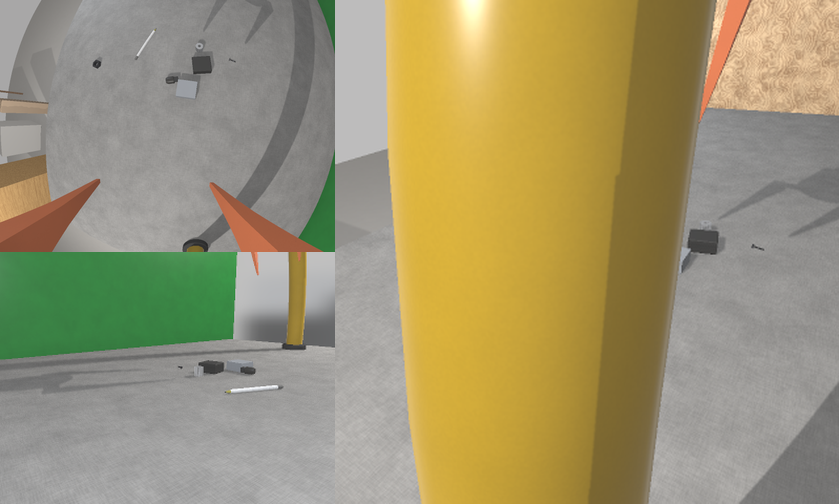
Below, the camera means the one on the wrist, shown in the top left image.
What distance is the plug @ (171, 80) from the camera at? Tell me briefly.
Measured from the camera, the plug @ (171, 80) is 36.4 cm away.
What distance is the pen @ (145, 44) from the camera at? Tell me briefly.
Measured from the camera, the pen @ (145, 44) is 38.4 cm away.
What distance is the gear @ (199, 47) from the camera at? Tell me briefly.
Measured from the camera, the gear @ (199, 47) is 34.3 cm away.
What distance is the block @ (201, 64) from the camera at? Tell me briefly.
Measured from the camera, the block @ (201, 64) is 34.1 cm away.
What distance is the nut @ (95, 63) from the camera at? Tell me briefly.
Measured from the camera, the nut @ (95, 63) is 42.0 cm away.
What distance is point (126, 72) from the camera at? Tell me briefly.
Measured from the camera, point (126, 72) is 40.5 cm away.
